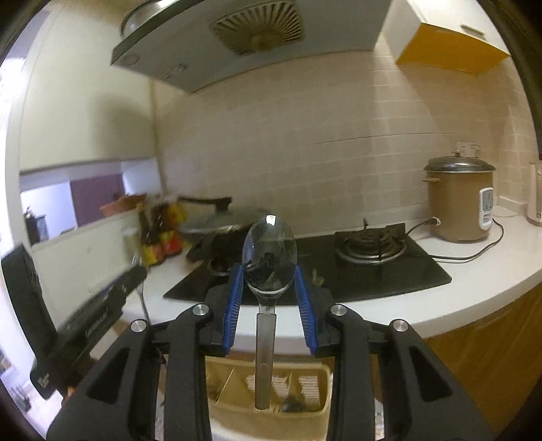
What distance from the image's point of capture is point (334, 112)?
0.730 metres

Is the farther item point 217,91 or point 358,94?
point 217,91

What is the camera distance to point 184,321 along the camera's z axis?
7.0 centimetres

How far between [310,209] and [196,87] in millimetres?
786

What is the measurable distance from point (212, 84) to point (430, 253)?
108.5 cm

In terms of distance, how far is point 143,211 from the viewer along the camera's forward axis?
0.754 m

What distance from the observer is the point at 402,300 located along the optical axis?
1.050 ft

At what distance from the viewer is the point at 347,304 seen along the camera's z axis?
1.187ft

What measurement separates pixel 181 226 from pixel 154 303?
9.70 inches

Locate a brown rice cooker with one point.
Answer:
(459, 200)

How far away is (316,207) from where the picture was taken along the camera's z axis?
33.53 inches

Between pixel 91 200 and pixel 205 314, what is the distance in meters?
1.531

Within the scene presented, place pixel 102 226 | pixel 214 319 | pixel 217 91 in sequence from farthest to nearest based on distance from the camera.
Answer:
pixel 217 91, pixel 102 226, pixel 214 319

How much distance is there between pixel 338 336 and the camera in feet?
0.218

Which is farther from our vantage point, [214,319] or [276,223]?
[276,223]

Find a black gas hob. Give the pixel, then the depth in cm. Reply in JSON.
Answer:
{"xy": [373, 267], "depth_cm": 46.0}

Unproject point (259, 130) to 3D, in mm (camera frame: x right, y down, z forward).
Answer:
(-42, -383, 825)

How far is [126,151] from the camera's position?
767mm

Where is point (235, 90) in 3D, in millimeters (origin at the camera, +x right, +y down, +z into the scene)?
(-153, -584, 798)
